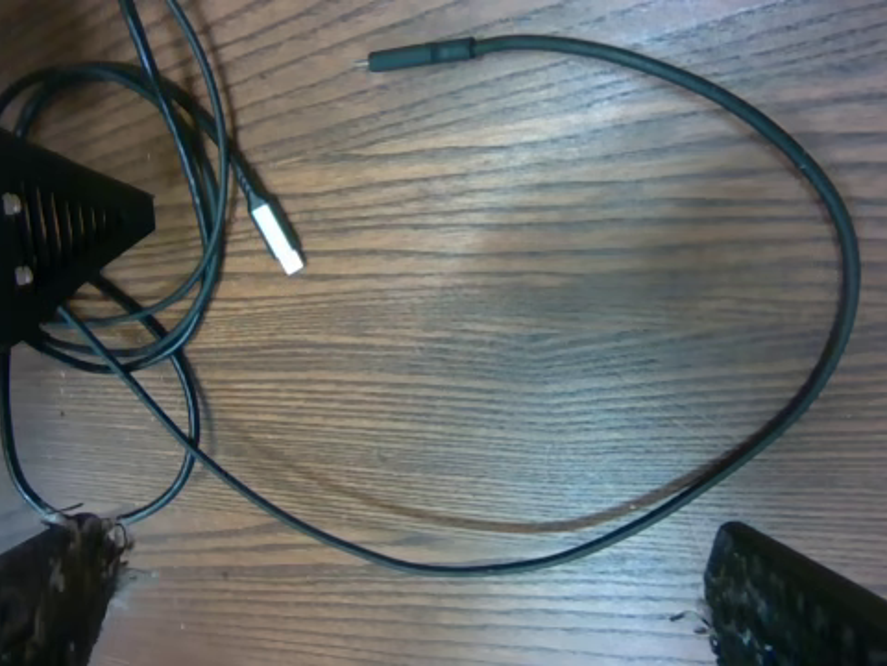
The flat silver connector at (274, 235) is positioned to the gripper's left.
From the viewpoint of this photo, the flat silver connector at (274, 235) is 23.6 centimeters away.
